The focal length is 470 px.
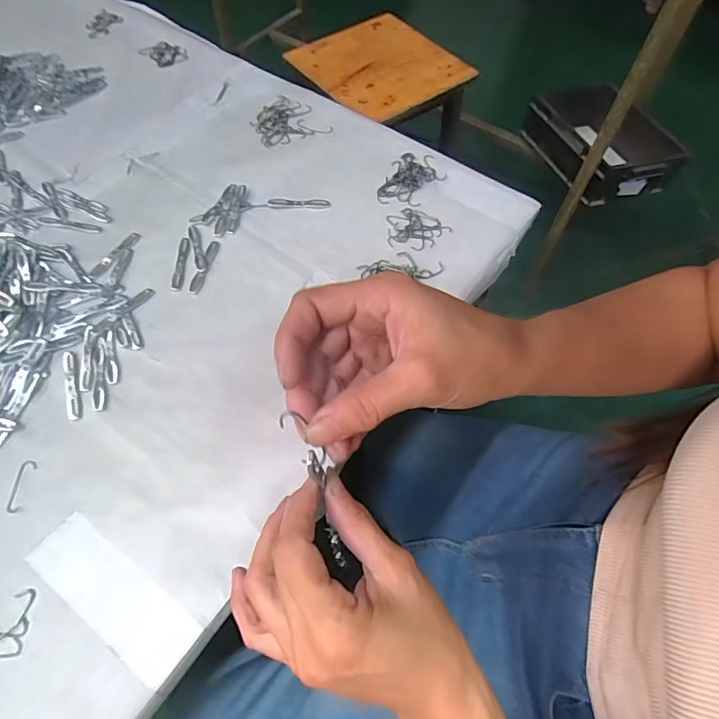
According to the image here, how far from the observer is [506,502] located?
431mm

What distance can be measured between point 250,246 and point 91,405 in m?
0.22

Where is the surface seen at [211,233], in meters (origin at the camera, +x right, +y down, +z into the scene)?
(-0.161, -0.137, 0.506)

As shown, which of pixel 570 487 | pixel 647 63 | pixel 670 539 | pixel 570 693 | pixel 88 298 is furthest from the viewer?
pixel 647 63

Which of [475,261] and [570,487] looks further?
[475,261]

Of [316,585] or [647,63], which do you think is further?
[647,63]

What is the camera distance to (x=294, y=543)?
202 millimetres

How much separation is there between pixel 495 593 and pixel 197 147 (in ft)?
1.90

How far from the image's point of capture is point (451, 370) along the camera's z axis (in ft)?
0.65

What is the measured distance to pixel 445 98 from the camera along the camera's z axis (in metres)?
0.93

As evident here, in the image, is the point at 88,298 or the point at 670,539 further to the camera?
the point at 88,298

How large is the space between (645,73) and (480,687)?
3.513 feet

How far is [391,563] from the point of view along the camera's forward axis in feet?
0.71

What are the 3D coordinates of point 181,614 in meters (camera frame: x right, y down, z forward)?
(-0.128, 0.183, 0.334)

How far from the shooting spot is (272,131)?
591mm

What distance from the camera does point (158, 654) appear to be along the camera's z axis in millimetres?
323

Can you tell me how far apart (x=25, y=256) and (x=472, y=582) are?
20.85 inches

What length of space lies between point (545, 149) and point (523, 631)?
3.969 feet

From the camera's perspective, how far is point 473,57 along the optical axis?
241.8 centimetres

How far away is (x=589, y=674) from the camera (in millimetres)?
290

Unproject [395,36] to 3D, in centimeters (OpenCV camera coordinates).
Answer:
(7.7, -68.5, 98.6)

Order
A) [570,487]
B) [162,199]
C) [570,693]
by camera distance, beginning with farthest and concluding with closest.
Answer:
[162,199]
[570,487]
[570,693]

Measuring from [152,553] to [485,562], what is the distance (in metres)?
0.27
